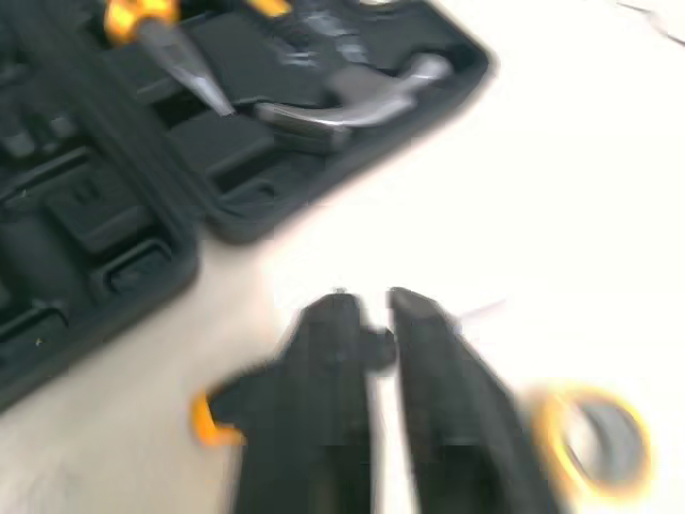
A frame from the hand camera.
Compute the depth of the spot at [154, 371] in camera coordinates.
Answer: 0.168 meters.
Is the distance from the camera to the spot at [451, 358] greater than the distance to the spot at [93, 160]? True or false?
Answer: False.
How far off is the spot at [415, 57] from whoever took this picture?
Answer: 0.235 meters.
Do you think the spot at [52, 263] or the spot at [499, 273] is closer to the camera?
Answer: The spot at [52, 263].
How far away does the spot at [188, 455] sit from the point where this was shot?
Answer: 0.159 meters.
